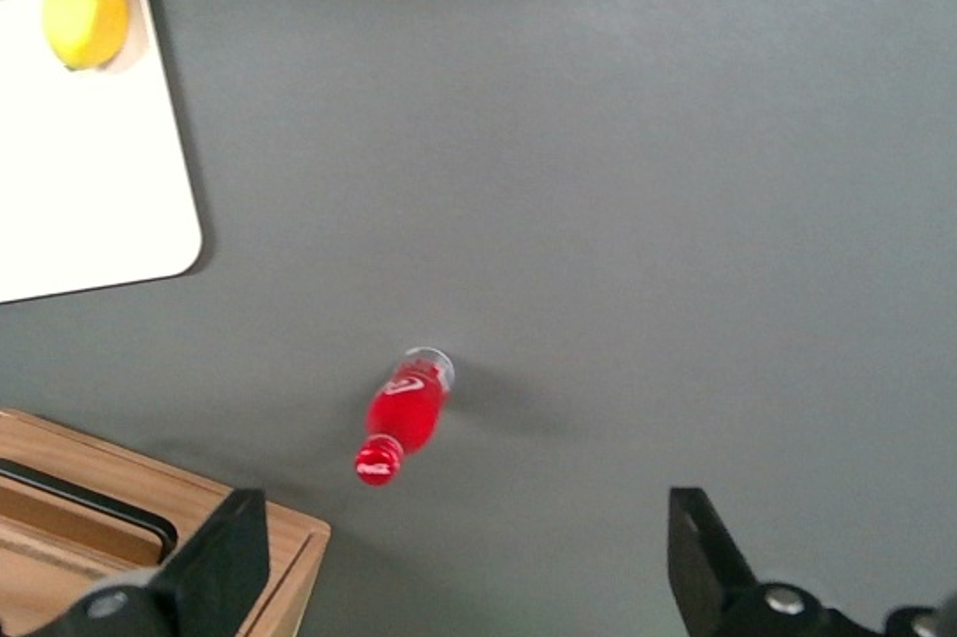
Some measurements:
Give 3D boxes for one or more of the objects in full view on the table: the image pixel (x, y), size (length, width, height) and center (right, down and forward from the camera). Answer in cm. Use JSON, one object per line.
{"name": "red bottle", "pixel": [402, 416], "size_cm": [5.8, 4.7, 16.9], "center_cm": [-5.3, 6.6, 55.4]}

